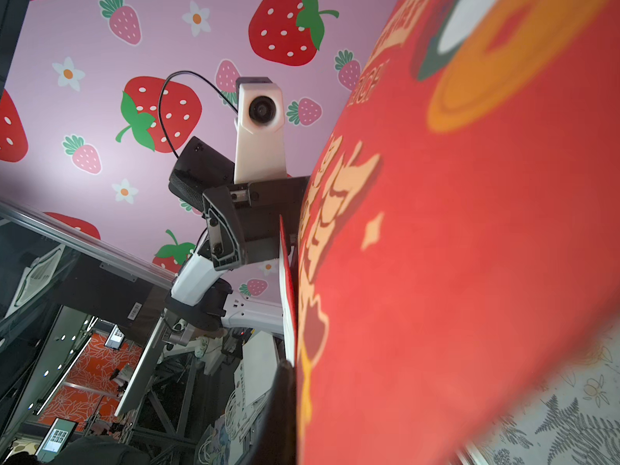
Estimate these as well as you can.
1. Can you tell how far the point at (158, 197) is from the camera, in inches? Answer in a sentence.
In this image, the depth of the point at (158, 197) is roughly 27.4 in.
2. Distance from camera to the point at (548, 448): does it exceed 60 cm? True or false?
False.
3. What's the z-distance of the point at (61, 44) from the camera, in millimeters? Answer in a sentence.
The distance between the lens and the point at (61, 44) is 539 mm.
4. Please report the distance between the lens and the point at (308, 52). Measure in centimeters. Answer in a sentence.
The estimated depth of the point at (308, 52) from the camera is 65.9 cm.
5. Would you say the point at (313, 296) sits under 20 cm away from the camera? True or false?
True.
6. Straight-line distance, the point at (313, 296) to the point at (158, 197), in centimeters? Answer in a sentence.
The distance of the point at (313, 296) from the point at (158, 197) is about 75.4 cm.
